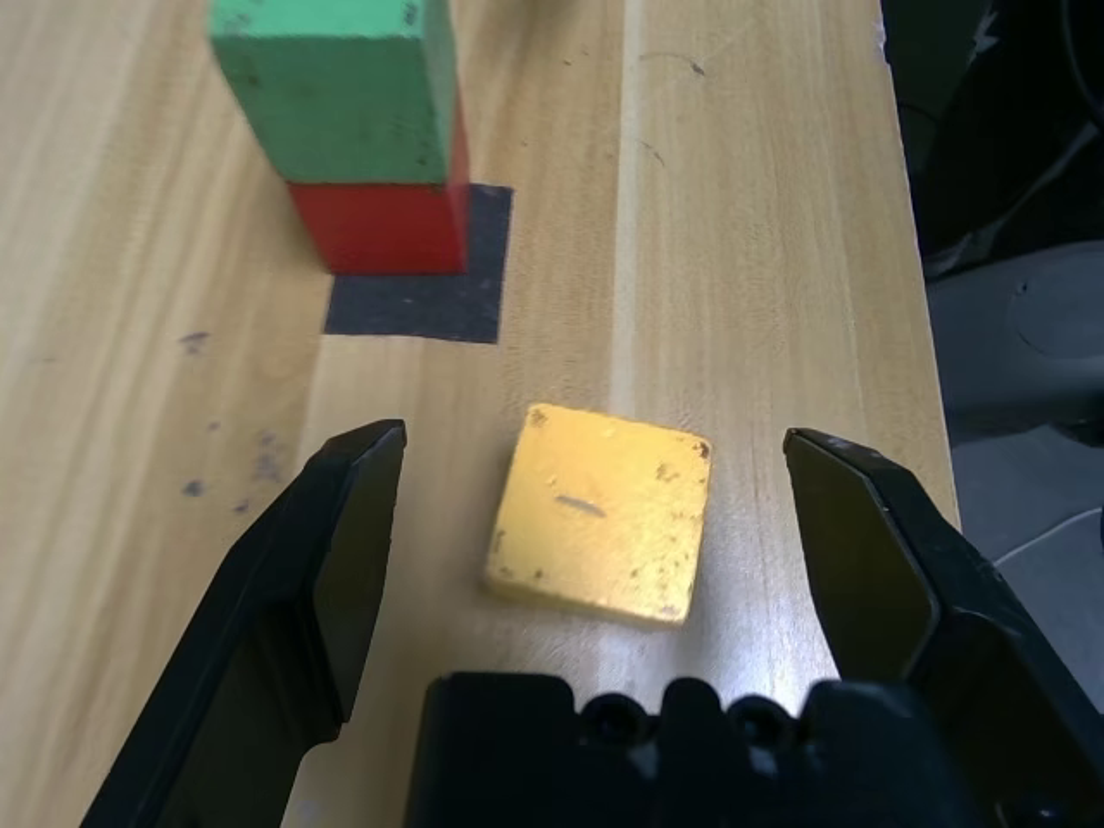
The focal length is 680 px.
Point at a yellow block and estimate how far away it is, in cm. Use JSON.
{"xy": [604, 501], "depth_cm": 13.2}
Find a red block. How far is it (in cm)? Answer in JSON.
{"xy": [370, 228], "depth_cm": 17.6}
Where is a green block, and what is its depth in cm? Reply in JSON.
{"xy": [342, 85], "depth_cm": 13.3}
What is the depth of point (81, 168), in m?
0.21
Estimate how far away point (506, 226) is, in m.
0.20
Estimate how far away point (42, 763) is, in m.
0.15
